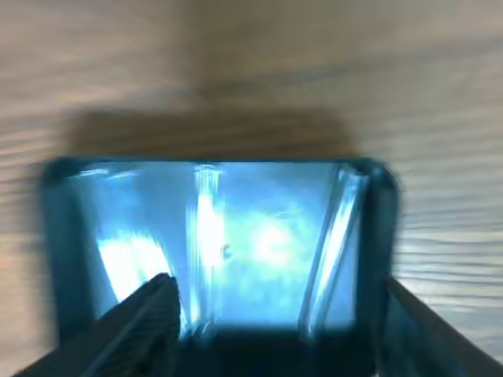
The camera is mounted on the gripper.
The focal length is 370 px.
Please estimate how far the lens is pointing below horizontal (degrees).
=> 77°.
